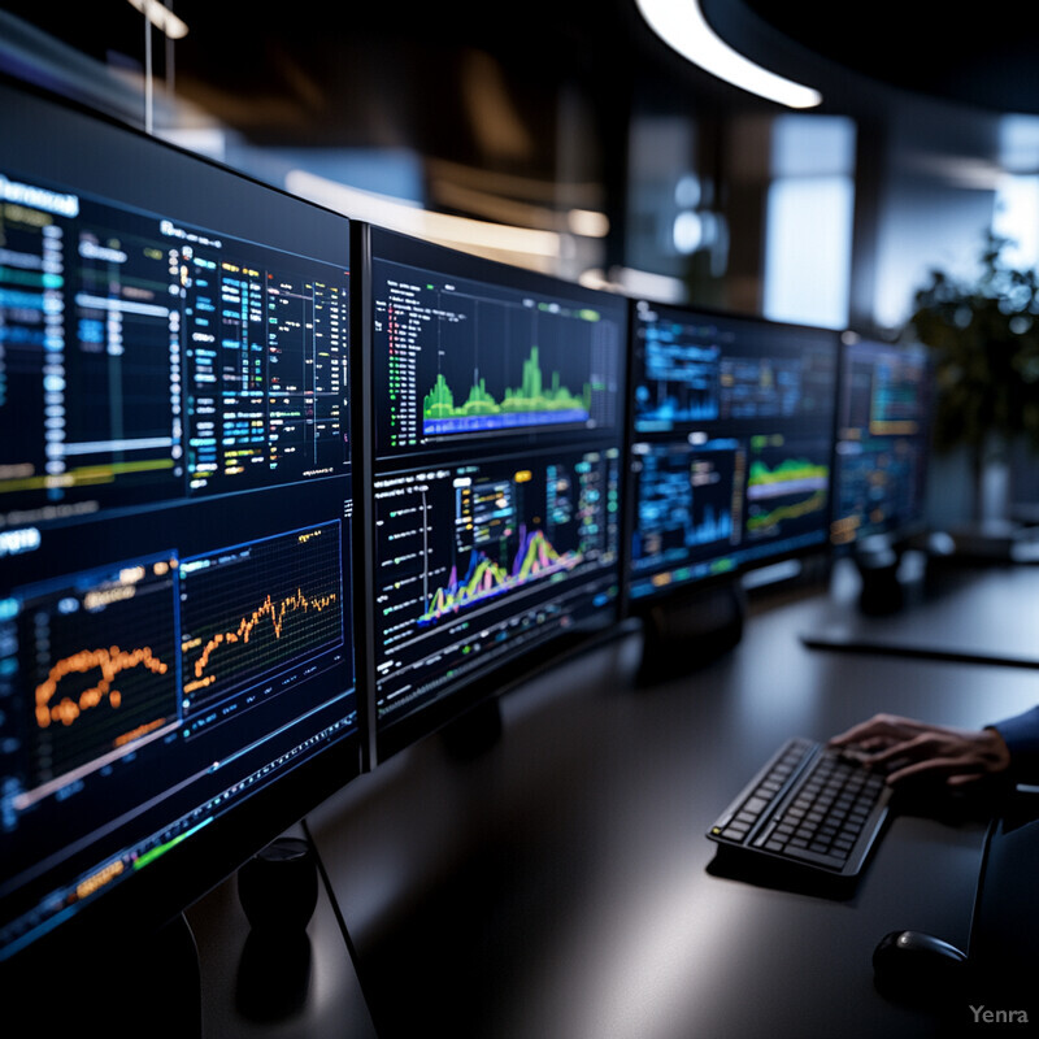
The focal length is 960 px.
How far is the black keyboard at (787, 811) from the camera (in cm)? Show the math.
Endpoints: (736, 797), (867, 860)
True size ≈ 15.6 cm
Apparent size = √((867 - 736)² + (860 - 797)²) = 145 px
Distance = focal length × true size / apparent size = 960 × 15.6 / 145 = 103.3 cm
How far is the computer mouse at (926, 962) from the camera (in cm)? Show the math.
Endpoints: (872, 966), (968, 966)
True size ≈ 7.5 cm
Apparent size = 968 - 872 = 96 px
Distance = focal length × true size / apparent size = 960 × 7.5 / 96 = 75.0 cm
